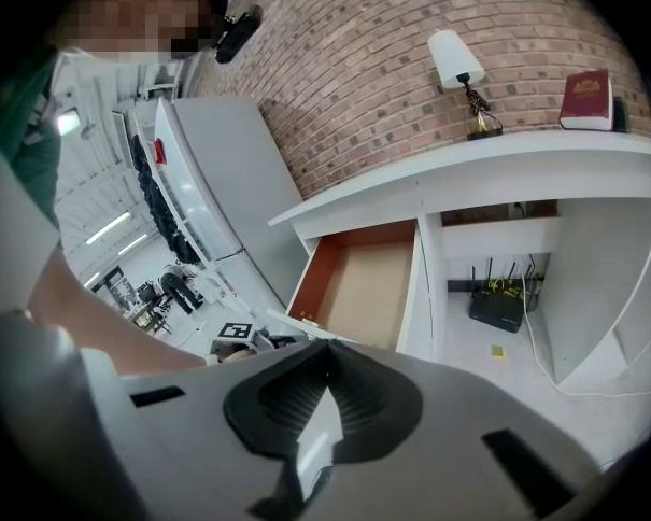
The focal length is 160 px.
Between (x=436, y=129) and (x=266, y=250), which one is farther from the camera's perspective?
(x=266, y=250)

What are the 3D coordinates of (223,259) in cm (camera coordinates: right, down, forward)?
(-55.8, -0.4, 80.9)

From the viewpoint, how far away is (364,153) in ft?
2.250

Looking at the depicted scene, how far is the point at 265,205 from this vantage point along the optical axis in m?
0.774

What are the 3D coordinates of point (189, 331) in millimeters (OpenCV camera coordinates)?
(-2144, 1106, 2028)

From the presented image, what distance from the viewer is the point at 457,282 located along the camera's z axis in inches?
28.10

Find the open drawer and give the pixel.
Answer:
(357, 279)

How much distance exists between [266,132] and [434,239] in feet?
3.324

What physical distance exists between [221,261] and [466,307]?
1.343 metres

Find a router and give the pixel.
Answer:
[498,307]

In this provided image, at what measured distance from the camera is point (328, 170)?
83.9cm

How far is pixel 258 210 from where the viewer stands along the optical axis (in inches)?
29.39

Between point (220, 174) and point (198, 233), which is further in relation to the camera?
point (198, 233)

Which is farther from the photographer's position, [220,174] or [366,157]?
[366,157]

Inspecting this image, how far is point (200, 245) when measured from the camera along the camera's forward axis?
0.977m

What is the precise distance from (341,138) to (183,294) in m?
3.360

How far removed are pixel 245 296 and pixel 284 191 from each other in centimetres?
69.7

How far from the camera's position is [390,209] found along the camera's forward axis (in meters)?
0.267

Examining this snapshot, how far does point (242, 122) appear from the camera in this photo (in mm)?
660
